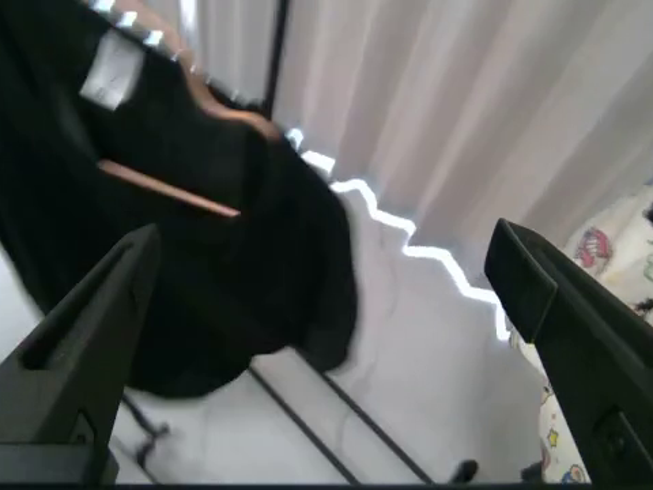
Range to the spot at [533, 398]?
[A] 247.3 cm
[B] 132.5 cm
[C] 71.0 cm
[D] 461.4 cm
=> B
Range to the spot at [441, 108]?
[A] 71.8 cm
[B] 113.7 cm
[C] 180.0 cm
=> B
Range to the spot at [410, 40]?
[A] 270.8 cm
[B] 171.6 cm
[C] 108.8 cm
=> C
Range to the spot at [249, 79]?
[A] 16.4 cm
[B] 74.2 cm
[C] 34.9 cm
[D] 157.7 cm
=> D
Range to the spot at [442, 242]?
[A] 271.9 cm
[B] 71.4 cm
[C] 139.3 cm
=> C
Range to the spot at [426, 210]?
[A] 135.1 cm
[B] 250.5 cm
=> A
